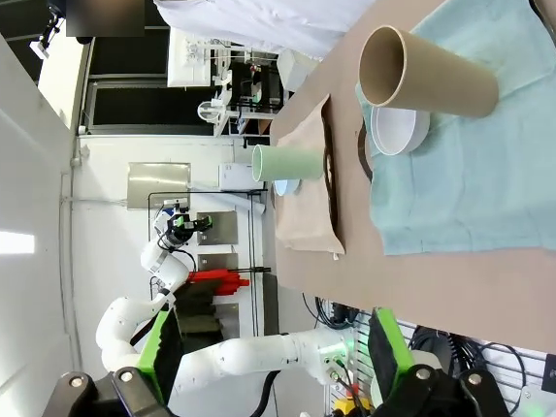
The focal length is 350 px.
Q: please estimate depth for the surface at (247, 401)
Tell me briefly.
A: I'd estimate 4.13 m.
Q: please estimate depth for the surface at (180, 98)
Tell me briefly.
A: I'd estimate 4.16 m.
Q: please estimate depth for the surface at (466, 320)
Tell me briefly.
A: I'd estimate 0.41 m.
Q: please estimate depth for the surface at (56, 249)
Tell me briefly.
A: I'd estimate 3.22 m.
